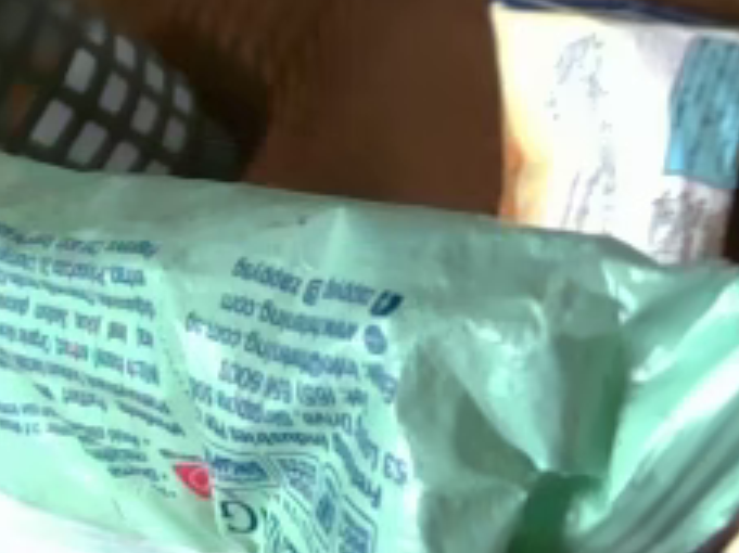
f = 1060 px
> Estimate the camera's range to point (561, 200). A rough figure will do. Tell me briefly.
0.41m, roughly.
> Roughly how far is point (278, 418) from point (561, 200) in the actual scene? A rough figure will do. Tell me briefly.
Estimated: 0.33m.
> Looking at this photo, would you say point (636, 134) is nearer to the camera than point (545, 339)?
nope
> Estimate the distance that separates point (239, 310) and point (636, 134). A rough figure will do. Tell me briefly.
Around 0.30m.
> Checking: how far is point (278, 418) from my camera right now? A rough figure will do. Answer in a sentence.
Point (278, 418) sits about 0.09m away.
